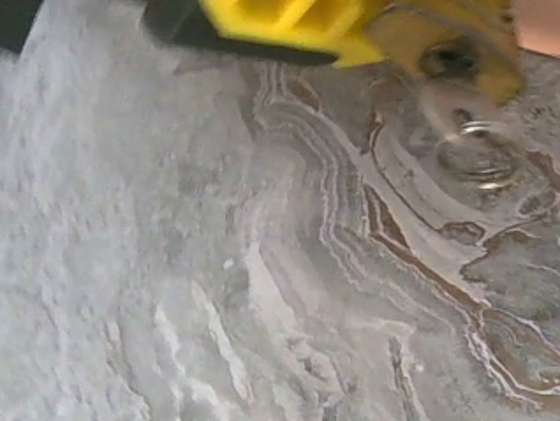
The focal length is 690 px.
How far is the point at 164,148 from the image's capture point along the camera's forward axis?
7.67 inches

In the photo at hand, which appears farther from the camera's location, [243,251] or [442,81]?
[243,251]

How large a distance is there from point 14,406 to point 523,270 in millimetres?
116

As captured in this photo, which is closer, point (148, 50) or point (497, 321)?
point (497, 321)

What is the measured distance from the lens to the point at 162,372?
15.5cm

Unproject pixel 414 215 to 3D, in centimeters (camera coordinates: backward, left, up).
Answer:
(-16.4, -3.3, -0.1)

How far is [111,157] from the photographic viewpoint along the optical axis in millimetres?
197

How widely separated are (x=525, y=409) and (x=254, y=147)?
97 millimetres

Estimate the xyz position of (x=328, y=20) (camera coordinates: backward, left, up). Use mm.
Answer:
(-120, -9, 33)

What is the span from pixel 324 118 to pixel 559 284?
77 mm

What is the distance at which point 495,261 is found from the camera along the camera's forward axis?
0.498 feet

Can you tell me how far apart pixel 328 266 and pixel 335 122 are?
0.148 ft

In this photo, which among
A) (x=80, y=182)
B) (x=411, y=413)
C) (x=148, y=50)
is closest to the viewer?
(x=411, y=413)

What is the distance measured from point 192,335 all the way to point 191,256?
22 millimetres

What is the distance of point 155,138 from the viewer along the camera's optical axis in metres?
0.20

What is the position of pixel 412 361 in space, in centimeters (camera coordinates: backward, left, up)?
(-14.3, -2.8, -3.2)

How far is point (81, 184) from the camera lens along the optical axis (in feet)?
0.64

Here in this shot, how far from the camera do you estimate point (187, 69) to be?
8.35 inches

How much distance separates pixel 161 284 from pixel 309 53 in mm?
70

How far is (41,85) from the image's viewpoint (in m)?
0.22

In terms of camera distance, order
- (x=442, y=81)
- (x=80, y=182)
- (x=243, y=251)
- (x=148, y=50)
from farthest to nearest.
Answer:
(x=148, y=50)
(x=80, y=182)
(x=243, y=251)
(x=442, y=81)

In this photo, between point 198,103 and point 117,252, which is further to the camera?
point 198,103

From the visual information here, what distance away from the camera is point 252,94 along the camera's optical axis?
0.20m
